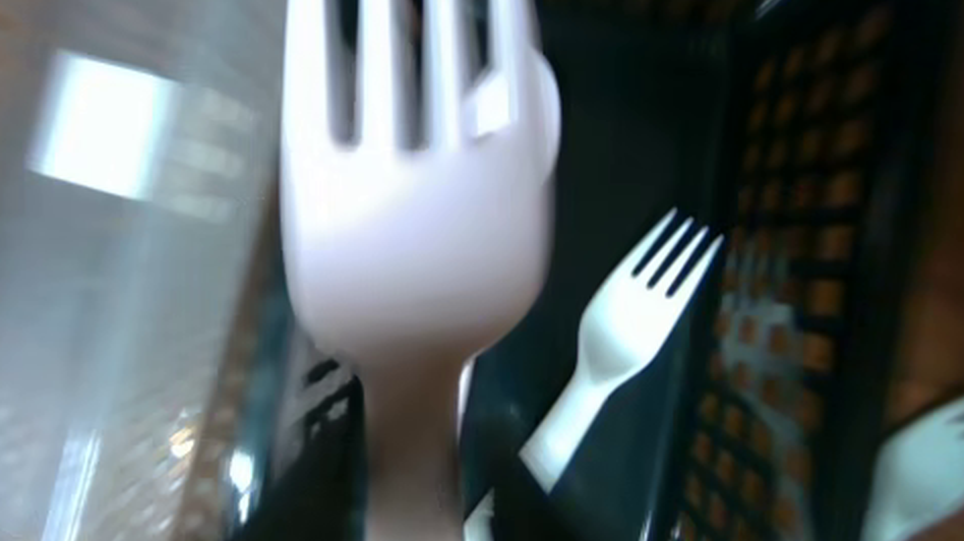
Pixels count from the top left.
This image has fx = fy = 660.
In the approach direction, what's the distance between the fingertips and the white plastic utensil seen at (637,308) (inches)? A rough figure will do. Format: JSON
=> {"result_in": 4}
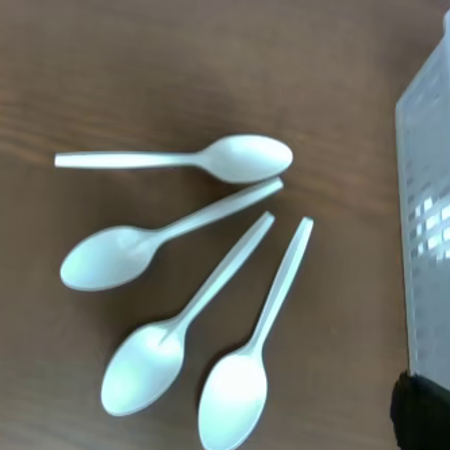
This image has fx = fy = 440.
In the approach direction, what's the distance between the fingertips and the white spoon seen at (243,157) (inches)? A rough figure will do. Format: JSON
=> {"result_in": 10}
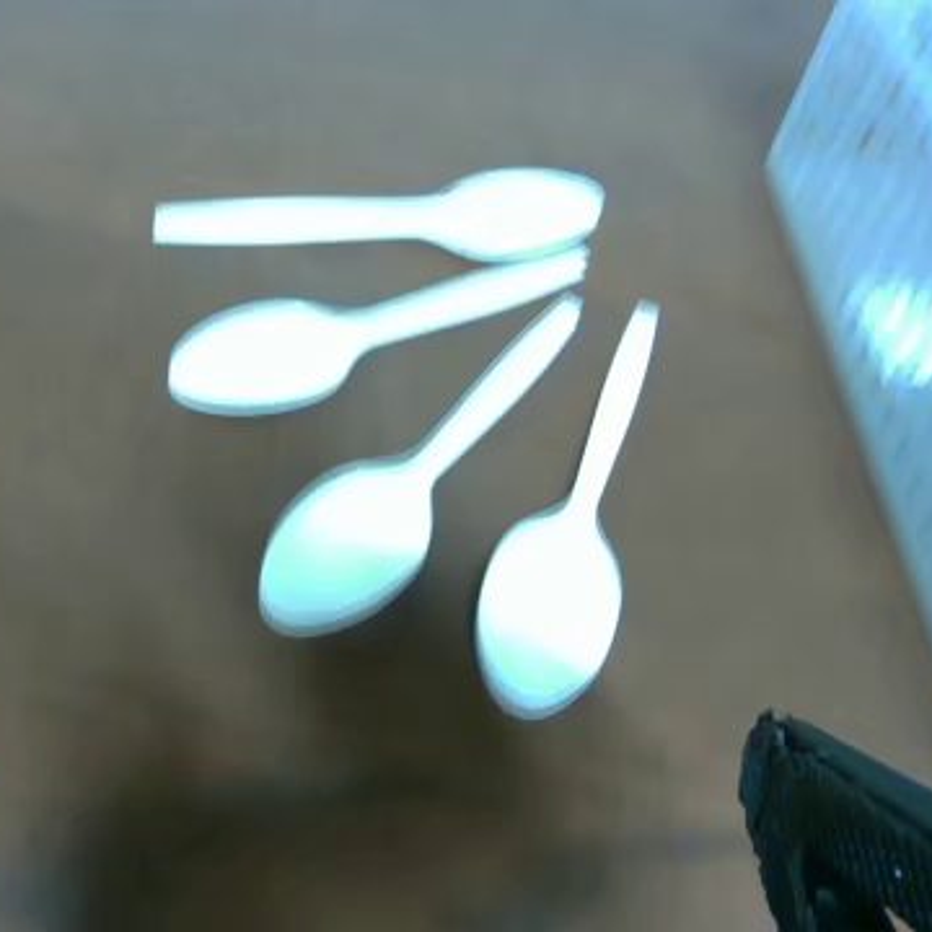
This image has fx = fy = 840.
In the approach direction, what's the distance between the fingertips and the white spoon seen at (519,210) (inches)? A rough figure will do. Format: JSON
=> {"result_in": 11}
